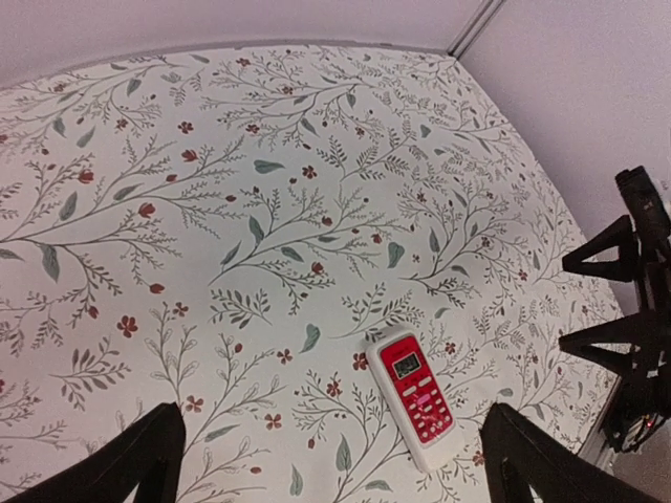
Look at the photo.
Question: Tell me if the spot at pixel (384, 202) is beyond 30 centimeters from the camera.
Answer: yes

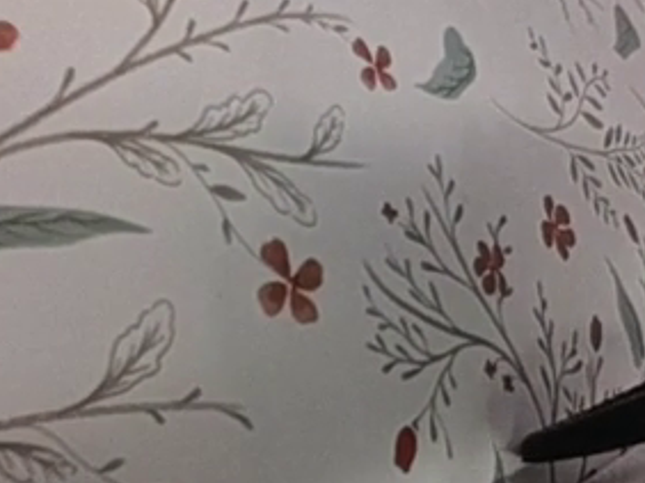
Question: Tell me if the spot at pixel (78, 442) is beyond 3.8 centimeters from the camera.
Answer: yes

